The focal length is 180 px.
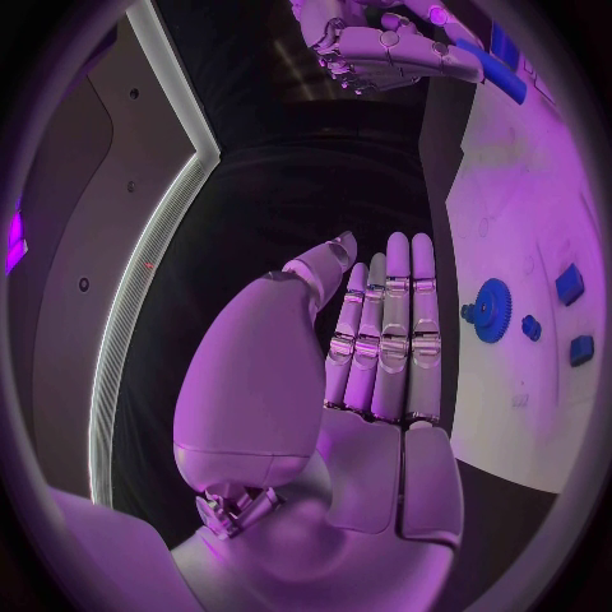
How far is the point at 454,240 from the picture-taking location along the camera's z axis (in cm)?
23.0

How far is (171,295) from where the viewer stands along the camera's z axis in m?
0.989

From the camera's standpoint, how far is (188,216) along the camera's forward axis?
1192 millimetres

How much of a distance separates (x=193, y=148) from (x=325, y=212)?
1.408 metres

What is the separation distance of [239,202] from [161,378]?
108.5cm

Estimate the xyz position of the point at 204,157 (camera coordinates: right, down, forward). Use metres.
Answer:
(-0.987, -1.143, 1.251)

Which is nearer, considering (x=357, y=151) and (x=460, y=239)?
(x=460, y=239)

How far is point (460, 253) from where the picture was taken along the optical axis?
0.673 ft

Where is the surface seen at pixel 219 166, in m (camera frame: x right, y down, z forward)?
(-0.828, -1.058, 1.308)

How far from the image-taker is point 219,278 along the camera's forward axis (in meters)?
0.938

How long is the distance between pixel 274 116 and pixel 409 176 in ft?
3.496

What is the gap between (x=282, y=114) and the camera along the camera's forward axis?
3.313 feet

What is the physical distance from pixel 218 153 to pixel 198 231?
789 millimetres

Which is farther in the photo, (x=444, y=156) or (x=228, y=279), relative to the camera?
(x=228, y=279)

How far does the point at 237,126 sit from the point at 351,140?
983 mm

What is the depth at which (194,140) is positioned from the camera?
1.112 m

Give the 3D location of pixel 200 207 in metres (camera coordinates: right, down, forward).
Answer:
(-0.881, -0.656, 1.182)

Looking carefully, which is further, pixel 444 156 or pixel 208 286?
pixel 208 286

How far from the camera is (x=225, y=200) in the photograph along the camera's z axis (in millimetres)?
1124

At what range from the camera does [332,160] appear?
40.19 inches

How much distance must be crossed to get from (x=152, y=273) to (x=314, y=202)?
128.4 cm
